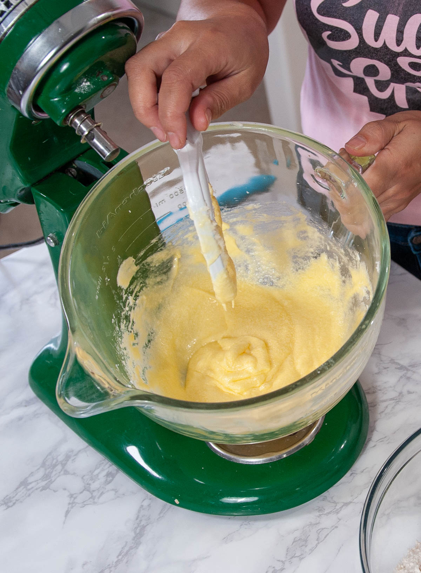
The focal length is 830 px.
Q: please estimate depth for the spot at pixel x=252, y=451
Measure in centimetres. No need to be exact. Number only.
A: 61
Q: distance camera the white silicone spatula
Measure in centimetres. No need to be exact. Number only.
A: 60
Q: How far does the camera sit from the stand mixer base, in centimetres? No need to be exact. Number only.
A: 62
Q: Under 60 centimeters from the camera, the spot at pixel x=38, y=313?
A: nope
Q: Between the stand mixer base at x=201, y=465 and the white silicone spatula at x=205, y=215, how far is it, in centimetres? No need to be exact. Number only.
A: 18
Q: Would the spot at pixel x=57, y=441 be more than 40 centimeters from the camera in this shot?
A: yep
